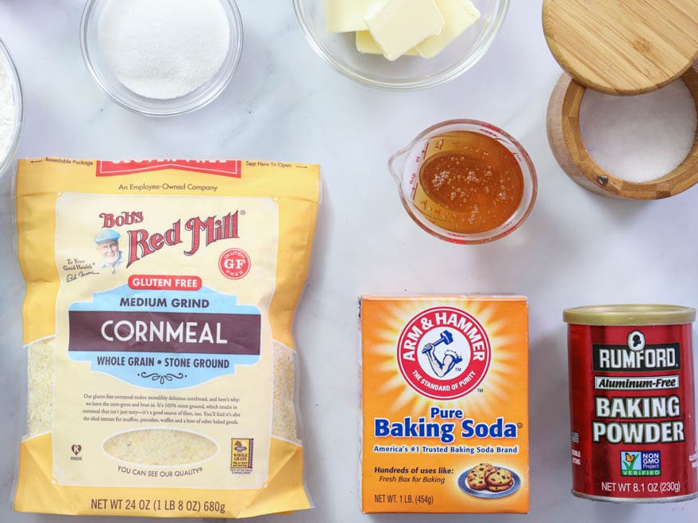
Prompt: Find the depth of the wooden lid seen at (626, 12).
Options: 0.61 metres | 0.29 metres
Response: 0.61 metres

Prompt: Does the baking powder can seen at (632, 402) lie beyond 0.8 metres of the camera?
Options: Yes | No
Response: No

Prompt: How much distance separates the camera from the orange box seen at (444, 404)?
Options: 0.42 metres | 0.63 metres
Response: 0.63 metres

Prompt: Next, the distance between the small glass bowl of sugar seen at (160, 35) and the spot at pixel (345, 127).
Options: 0.13 metres | 0.07 metres | 0.04 metres | 0.24 metres
Response: 0.13 metres

Prompt: More than 0.3 metres between the camera and the small glass bowl of sugar seen at (160, 35)?
Options: No | Yes
Response: Yes

